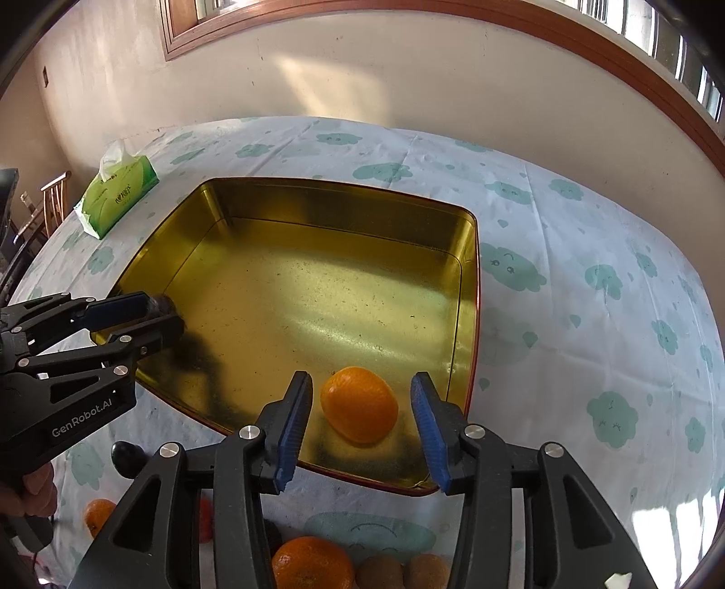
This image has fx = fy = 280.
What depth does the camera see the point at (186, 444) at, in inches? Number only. 5.4
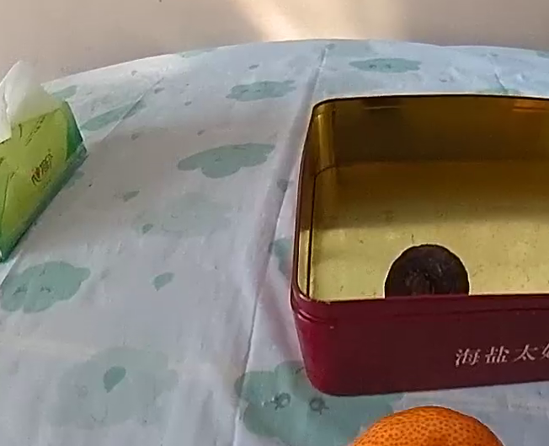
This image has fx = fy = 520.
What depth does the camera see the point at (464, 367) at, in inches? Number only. 7.2
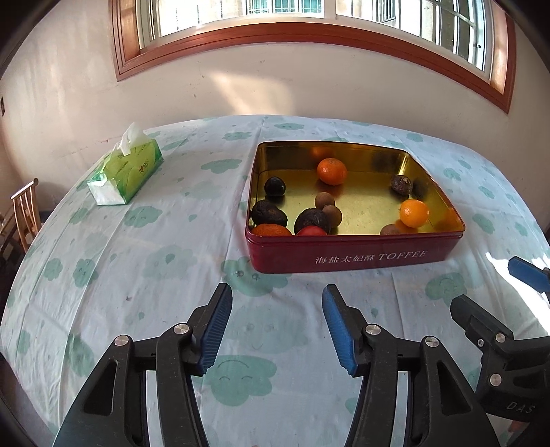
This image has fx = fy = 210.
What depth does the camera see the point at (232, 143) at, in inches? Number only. 15.4
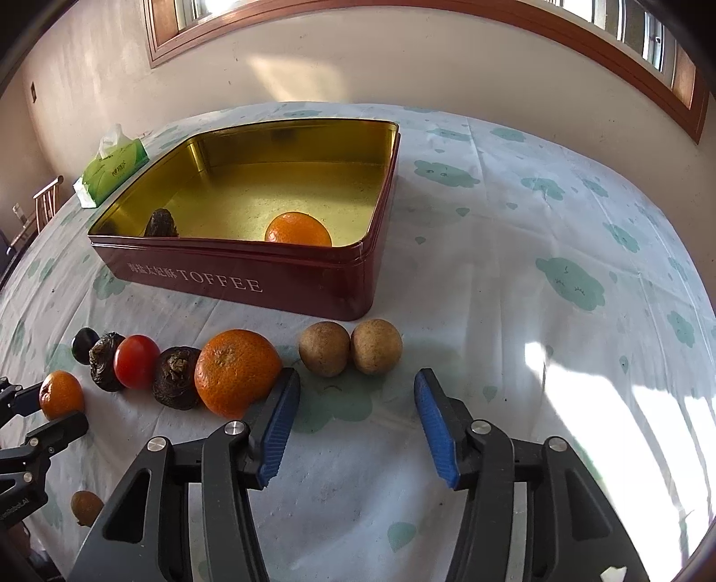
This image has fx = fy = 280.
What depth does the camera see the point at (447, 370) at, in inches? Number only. 5.0
